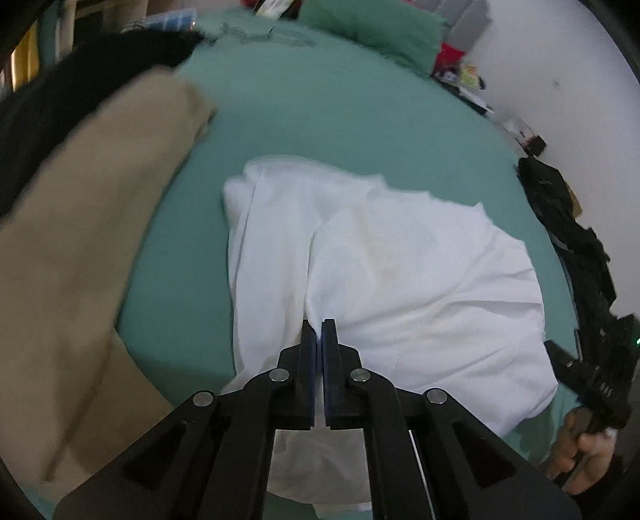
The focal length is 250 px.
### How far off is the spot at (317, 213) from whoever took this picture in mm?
162 mm

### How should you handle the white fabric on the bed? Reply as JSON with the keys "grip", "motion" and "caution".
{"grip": "pinch a single edge or fold gently", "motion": "lift slowly and then spread it out", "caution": "avoid pinching the bed sheet underneath"}

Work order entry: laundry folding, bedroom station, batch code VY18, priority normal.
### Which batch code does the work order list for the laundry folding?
VY18

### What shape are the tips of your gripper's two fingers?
They are narrow, straight and elongated.

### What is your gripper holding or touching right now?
A white cloth

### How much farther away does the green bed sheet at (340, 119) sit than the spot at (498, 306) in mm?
91 mm

